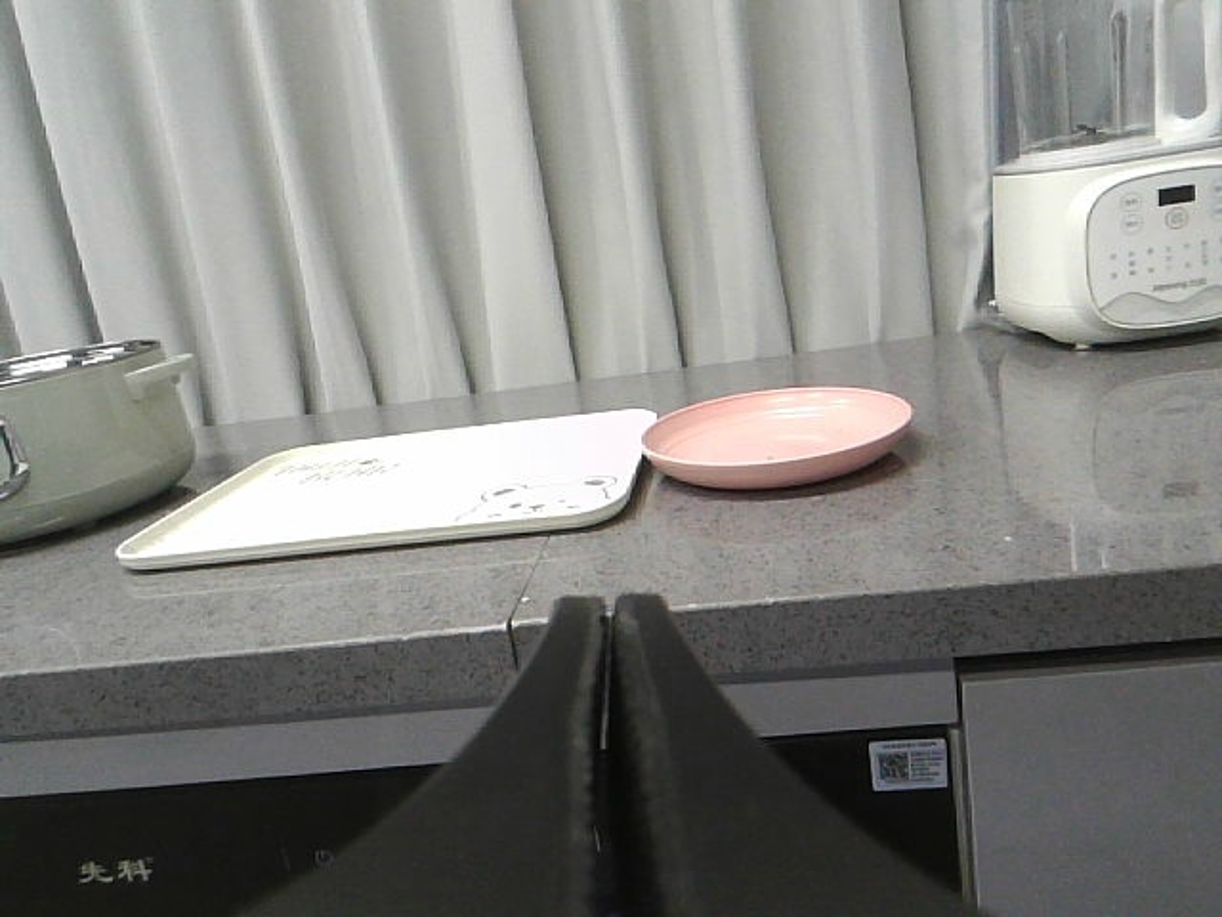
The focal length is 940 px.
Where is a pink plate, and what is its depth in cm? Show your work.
Pixel: (783, 438)
Edges: (646, 452), (910, 423)
Apparent size = √((910 − 646)² + (452 − 423)²) = 266 px
Real size ≈ 18.7 cm
Depth = focal length × real size / apparent size = 940 × 18.7 / 266 = 66.1 cm
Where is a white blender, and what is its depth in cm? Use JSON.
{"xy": [1110, 172], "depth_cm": 81.3}
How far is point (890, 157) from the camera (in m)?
1.01
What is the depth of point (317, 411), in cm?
117.9
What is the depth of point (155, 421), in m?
0.82
